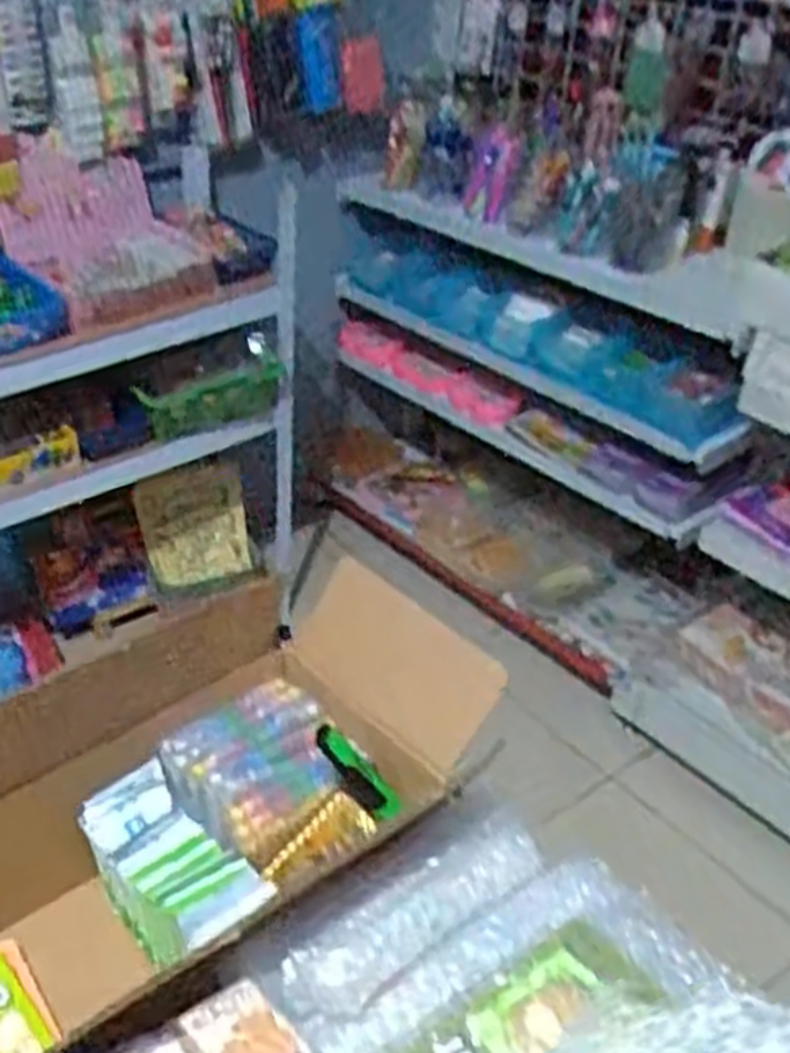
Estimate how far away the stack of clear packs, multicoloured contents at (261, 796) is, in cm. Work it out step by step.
Opposite edges: (209, 711), (337, 863)
Physical size ~ 15.0 cm
Size in pixels = sqrt((337 - 209)**2 + (863 - 711)**2) = 199 px
Focal length ~ 1070 px
Distance = focal length * physical size / size in pixels = 1070 * 15.0 / 199 = 80.7 cm
